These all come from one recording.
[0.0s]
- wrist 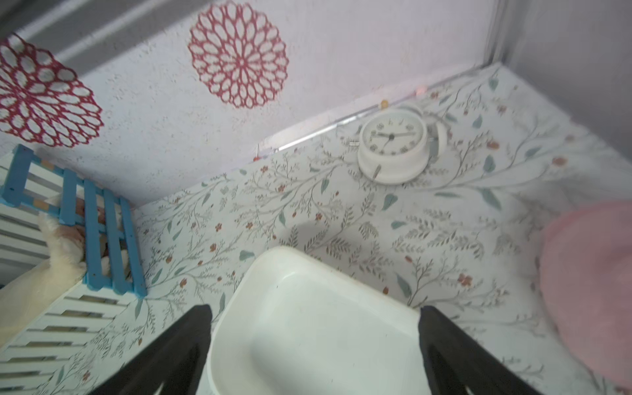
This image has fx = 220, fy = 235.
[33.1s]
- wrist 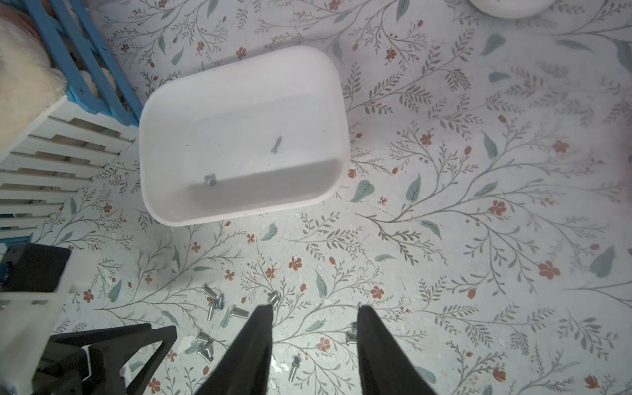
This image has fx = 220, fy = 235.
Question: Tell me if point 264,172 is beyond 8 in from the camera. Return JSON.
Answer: {"result": true}

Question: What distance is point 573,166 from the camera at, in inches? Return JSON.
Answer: {"result_in": 9}

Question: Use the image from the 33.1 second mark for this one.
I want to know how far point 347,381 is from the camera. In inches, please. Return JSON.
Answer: {"result_in": 10}

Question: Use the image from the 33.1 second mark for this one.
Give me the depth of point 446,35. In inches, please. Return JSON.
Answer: {"result_in": 11}

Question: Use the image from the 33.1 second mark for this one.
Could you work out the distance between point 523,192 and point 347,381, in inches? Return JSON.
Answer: {"result_in": 11}

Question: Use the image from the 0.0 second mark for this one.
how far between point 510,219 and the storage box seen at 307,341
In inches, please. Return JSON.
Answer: {"result_in": 12}

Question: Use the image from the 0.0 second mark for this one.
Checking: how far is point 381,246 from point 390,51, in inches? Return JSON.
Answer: {"result_in": 14}

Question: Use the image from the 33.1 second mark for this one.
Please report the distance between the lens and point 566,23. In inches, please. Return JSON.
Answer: {"result_in": 10}

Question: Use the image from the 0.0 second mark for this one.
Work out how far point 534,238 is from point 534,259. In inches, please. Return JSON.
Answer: {"result_in": 1}

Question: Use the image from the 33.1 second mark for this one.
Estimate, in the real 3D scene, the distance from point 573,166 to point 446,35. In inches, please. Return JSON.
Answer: {"result_in": 8}

